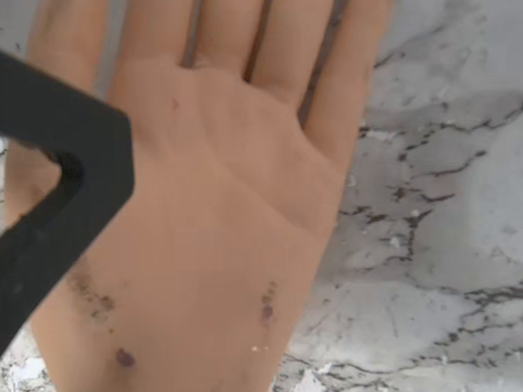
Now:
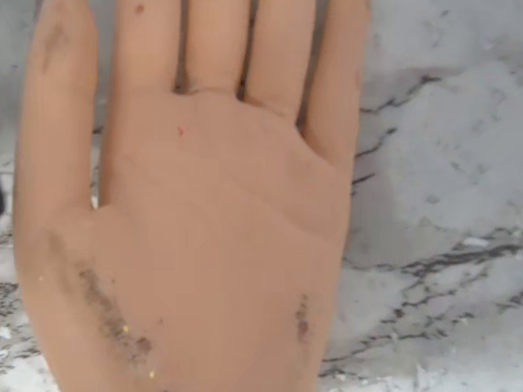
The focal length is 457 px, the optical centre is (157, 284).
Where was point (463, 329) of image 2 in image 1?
[514, 363]
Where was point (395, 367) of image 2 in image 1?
[439, 388]
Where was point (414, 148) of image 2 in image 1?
[500, 175]
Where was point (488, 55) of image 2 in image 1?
out of view
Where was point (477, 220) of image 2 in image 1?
out of view
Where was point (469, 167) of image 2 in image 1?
out of view
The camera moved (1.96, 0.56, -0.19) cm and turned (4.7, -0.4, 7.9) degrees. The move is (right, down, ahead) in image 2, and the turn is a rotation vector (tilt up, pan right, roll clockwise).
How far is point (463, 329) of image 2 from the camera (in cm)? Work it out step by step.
Same point in image 1: (514, 363)
Lens distortion: small
Without the rotation = (514, 363) rotated by (-4.7, 0.4, -7.9) degrees = (534, 351)
Disparity in x = 534 - 463 = 71 px
Pixels from centre = 534 - 157 = 377 px
Depth = (focal length · move right - pixels from centre · move ahead) / disparity = (457 · 1.96 - 377 · (-0.19)) / 71 = (895.72 - (-71.63)) / 71 = 967.35 / 71 = 13.6 cm
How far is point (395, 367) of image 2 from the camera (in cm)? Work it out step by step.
Same point in image 1: (439, 388)
Lens distortion: small, but non-square pixels can throw off triangulation
Depth by eye ≈ 14.1 cm
